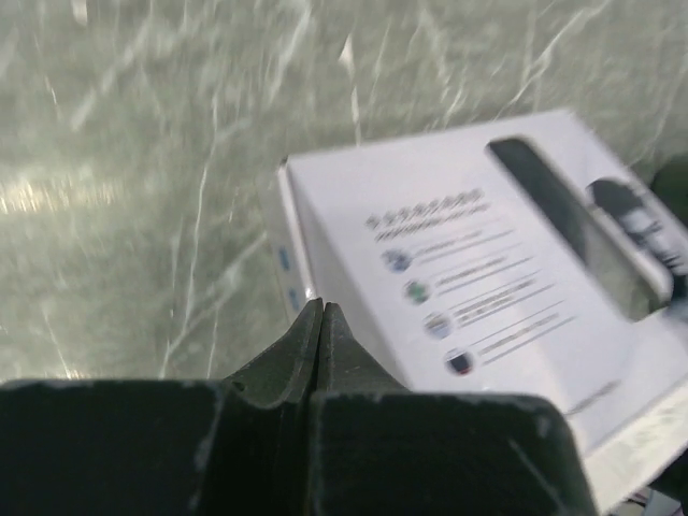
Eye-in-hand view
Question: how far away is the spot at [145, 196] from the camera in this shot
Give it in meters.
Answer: 0.27 metres

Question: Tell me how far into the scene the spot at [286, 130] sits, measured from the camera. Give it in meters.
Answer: 0.31 metres

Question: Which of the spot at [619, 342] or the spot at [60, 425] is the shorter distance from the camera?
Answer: the spot at [60, 425]

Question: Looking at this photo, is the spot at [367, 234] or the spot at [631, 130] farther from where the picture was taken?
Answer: the spot at [631, 130]

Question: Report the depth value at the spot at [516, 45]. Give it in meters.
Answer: 0.40 metres

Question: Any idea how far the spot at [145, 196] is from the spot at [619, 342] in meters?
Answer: 0.29 metres

